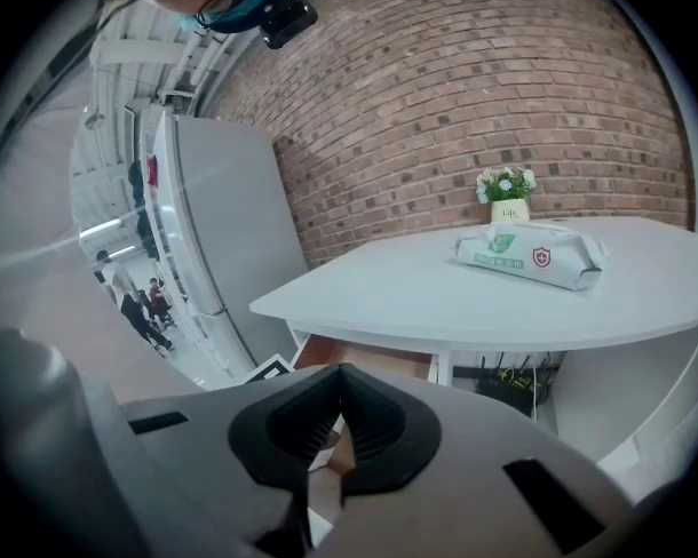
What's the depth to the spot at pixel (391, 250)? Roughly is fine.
0.46 m.
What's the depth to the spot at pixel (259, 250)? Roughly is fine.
0.70 m.
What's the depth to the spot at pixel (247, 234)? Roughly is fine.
0.66 m.
